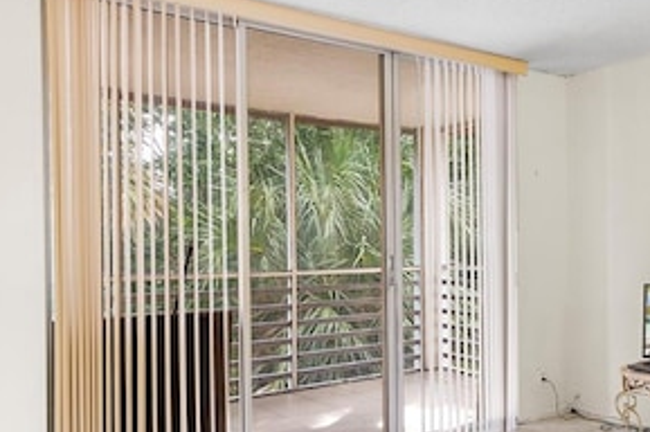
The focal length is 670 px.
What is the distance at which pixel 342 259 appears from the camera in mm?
5668

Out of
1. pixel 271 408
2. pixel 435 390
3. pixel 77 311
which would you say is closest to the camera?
pixel 77 311

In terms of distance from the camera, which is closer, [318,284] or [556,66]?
[556,66]

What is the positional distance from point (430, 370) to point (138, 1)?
2642mm

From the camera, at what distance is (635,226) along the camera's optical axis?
13.8ft

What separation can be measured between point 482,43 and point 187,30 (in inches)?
70.5

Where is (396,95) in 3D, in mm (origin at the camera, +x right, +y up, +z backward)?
(472, 750, -4190)

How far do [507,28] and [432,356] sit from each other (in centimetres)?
209

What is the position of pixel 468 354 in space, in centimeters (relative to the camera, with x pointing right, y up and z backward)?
(98, -93, -440)

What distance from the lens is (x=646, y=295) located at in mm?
3619

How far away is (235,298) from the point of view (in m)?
3.57

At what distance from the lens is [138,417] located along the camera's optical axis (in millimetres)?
3265

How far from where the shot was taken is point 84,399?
3.14 metres

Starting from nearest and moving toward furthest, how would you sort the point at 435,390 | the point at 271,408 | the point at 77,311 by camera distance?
the point at 77,311, the point at 435,390, the point at 271,408

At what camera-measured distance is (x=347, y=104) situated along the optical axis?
5.24 metres

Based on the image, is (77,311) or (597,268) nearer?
(77,311)

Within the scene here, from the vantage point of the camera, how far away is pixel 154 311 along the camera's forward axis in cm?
331

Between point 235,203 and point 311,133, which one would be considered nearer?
point 235,203

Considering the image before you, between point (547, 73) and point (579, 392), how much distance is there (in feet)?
7.78

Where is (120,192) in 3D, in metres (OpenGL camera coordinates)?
(-0.88, 0.10, -3.27)

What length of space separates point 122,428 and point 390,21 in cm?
248

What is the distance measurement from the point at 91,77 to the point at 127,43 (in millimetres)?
236

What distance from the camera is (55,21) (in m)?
3.18
